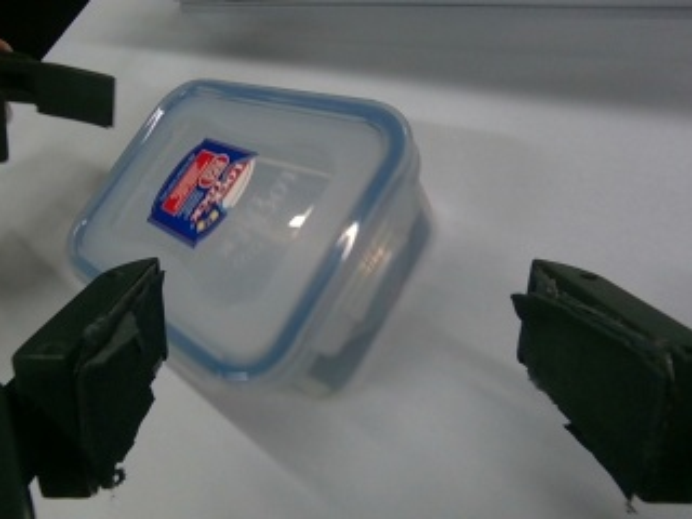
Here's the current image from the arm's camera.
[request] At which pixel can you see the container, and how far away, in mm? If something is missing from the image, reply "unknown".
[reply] (256, 217), 136 mm
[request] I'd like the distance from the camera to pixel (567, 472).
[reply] 124 mm.
